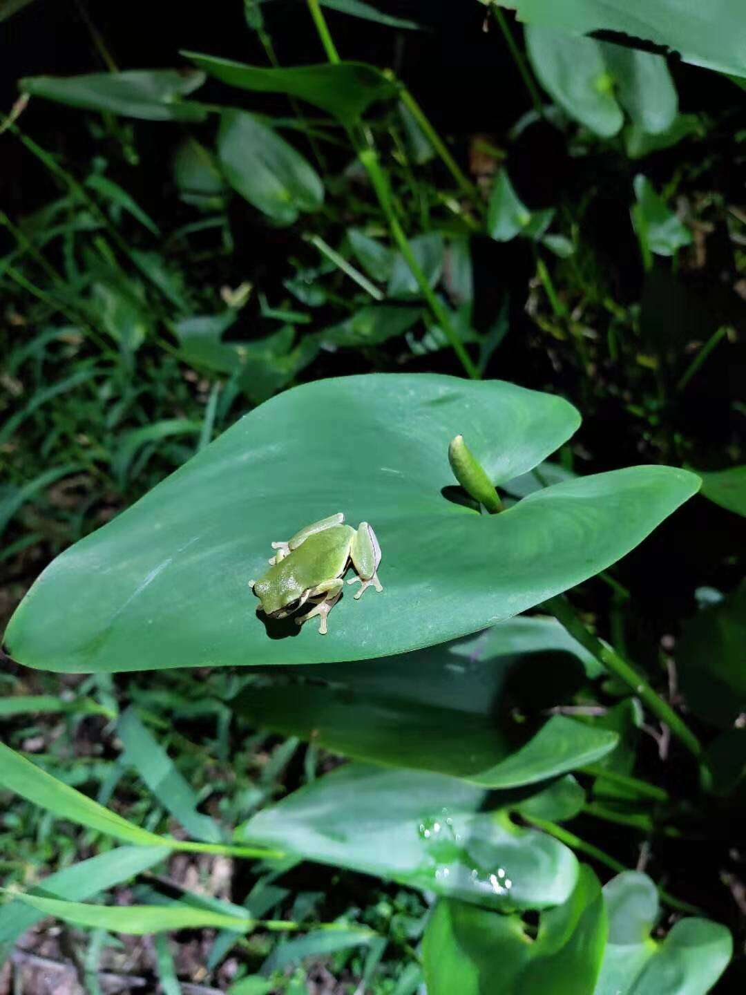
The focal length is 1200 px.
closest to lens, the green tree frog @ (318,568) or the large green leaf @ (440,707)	The green tree frog.
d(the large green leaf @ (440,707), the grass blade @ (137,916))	11 centimeters.
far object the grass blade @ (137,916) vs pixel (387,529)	The grass blade @ (137,916).
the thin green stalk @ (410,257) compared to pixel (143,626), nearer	Pixel (143,626).
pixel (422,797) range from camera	38 centimeters.
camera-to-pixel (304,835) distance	37 centimeters.
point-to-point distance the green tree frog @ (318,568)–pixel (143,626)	6 centimeters.
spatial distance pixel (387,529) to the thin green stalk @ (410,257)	17 centimeters.
